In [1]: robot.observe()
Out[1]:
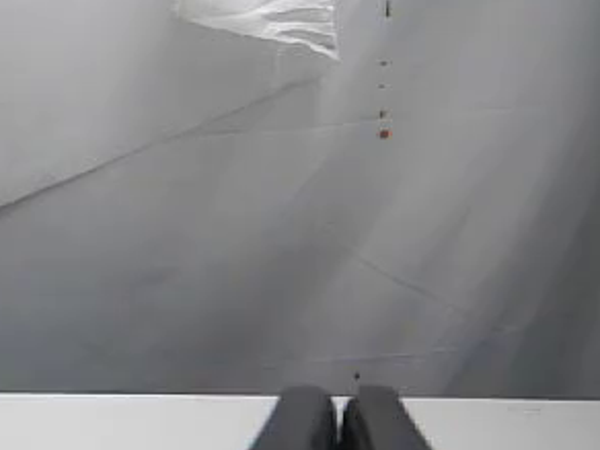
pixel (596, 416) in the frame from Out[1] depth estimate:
67.5 centimetres.
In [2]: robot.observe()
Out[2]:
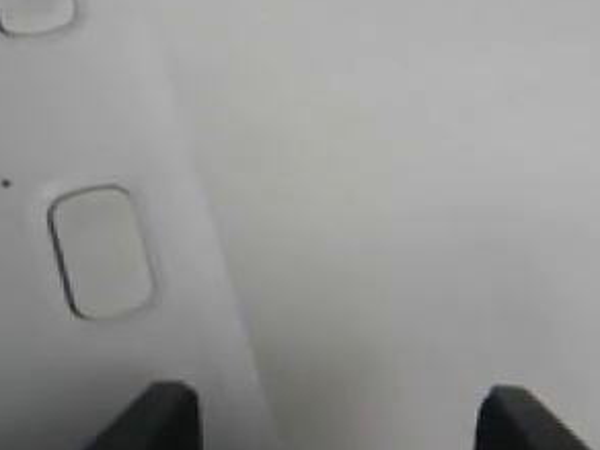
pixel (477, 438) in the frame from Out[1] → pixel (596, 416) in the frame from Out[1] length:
9.3 centimetres.
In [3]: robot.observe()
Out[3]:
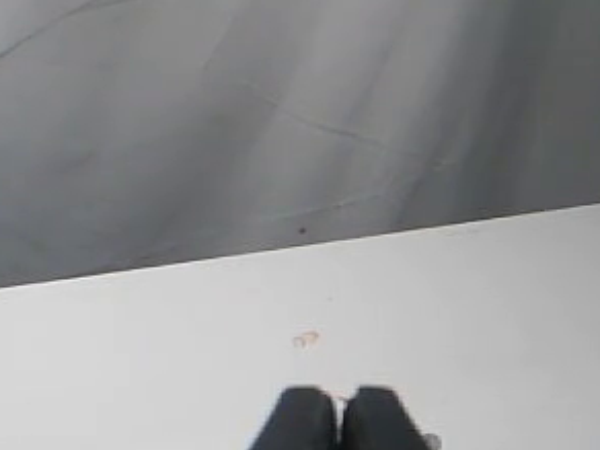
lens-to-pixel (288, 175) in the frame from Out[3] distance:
93.6 centimetres.
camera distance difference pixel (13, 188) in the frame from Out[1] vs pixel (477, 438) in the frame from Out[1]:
25.4 centimetres.
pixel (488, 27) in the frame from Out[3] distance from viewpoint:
90.8 centimetres.
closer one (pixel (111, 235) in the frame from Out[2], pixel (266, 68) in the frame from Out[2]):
Pixel (111, 235) in the frame from Out[2].
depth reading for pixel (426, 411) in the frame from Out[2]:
16.4 centimetres.
